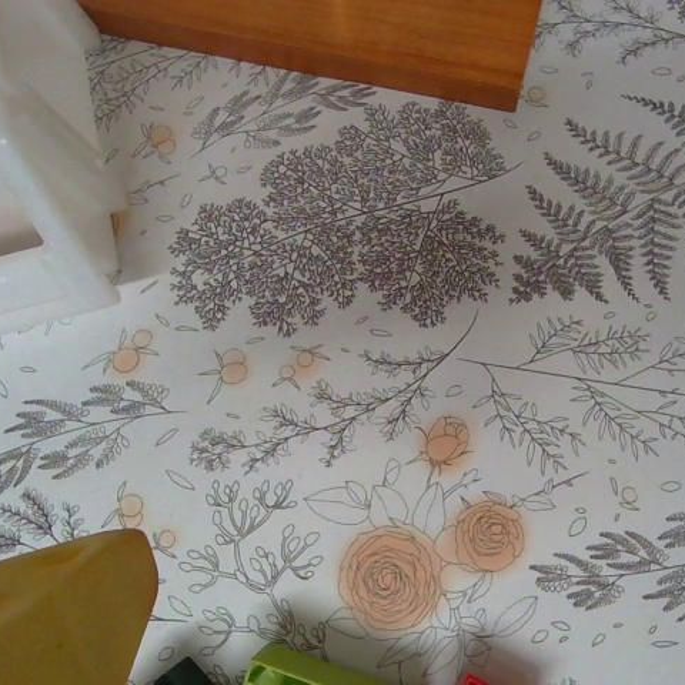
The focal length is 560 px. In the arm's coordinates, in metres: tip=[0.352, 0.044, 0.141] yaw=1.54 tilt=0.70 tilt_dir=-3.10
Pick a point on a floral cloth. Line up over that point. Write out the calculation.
Floral cloth: pixel (431, 391)
Going straight down, the gripper lands at: (449, 517)
Gap right in the image ≈ -0.006 m
Gap up in the image ≈ 0.049 m
Image right, in the arm's axes = (cos(yaw), sin(yaw)) = (cos(1.54), sin(1.54)) = (0.031, 1.000)
Image up, in the arm's axes = (-sin(yaw), cos(yaw)) = (-1.000, 0.031)
Move = gap right × image right + gap up × image up = -0.006 × (0.031, 1.000) + 0.049 × (-1.000, 0.031) = (-0.049, -0.004) m
Goal = tip + move = (0.352, 0.044) + (-0.049, -0.004) = (0.303, 0.040) m
Length of the move = √((-0.049)² + (-0.004)²) = 0.049 m
Lined up already (within 0.02 m)? 0.049 ≥ 0.02, so no
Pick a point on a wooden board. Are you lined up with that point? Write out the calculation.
Wooden board: pixel (460, 50)
Going straight down, the gripper lands at: (449, 517)
Gap right in the image ≈ 0.011 m
Gap up in the image ≈ 0.195 m
Image right, in the arm's axes = (cos(yaw), sin(yaw)) = (cos(1.54), sin(1.54)) = (0.031, 1.000)
Image up, in the arm's axes = (-sin(yaw), cos(yaw)) = (-1.000, 0.031)
Move = gap right × image right + gap up × image up = 0.011 × (0.031, 1.000) + 0.195 × (-1.000, 0.031) = (-0.195, 0.017) m
Goal = tip + move = (0.352, 0.044) + (-0.195, 0.017) = (0.157, 0.061) m
Length of the move = √((-0.195)² + 0.017²) = 0.196 m
Lined up (within 0.02 m)? 0.196 ≥ 0.02, so no
